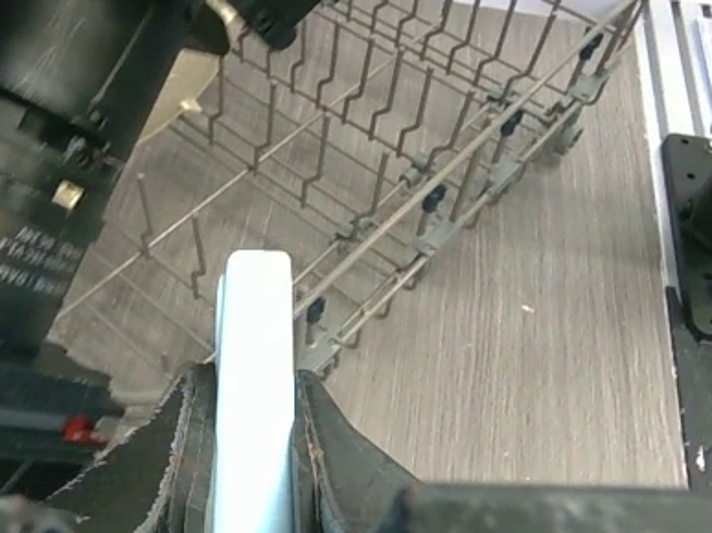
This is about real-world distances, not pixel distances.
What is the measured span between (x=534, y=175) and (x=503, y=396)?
0.20 m

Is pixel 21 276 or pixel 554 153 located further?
pixel 554 153

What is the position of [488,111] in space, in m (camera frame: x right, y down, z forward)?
(0.104, -0.124, 0.599)

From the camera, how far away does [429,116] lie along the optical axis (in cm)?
60.3

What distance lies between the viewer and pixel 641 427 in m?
0.47

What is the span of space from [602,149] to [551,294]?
0.17 metres

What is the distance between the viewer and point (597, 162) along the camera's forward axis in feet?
2.00

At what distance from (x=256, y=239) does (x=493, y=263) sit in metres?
0.17

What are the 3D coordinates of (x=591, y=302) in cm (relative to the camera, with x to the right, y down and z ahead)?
(16.1, 2.5, 52.2)

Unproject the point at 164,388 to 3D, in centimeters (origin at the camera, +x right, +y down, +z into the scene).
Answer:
(-11.8, 7.5, 43.3)

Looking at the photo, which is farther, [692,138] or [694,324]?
[692,138]

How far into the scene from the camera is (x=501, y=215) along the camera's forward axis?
1.838 feet

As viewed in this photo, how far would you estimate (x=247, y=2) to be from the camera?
15.5 centimetres

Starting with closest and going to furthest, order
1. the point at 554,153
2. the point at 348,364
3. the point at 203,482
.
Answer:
the point at 203,482
the point at 348,364
the point at 554,153

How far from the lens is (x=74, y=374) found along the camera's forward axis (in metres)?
0.18

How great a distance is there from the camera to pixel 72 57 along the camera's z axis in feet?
0.52

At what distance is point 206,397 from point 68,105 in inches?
3.25

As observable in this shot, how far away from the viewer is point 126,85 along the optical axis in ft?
0.56

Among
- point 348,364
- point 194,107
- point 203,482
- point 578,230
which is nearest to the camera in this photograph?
point 203,482

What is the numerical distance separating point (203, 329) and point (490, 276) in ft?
0.67

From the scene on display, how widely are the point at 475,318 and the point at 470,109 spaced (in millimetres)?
200

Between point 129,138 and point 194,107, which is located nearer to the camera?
point 129,138

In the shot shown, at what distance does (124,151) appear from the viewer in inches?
7.04
